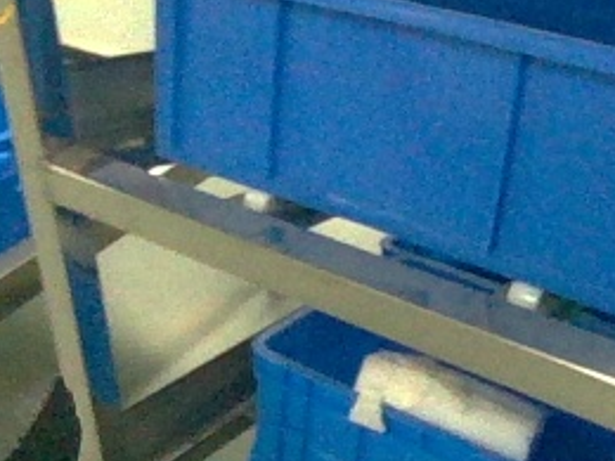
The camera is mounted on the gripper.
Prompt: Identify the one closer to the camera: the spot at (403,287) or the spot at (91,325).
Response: the spot at (403,287)

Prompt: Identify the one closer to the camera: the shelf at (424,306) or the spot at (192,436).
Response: the shelf at (424,306)

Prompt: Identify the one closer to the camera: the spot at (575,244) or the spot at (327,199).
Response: the spot at (575,244)

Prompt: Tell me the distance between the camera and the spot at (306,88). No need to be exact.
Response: 70cm

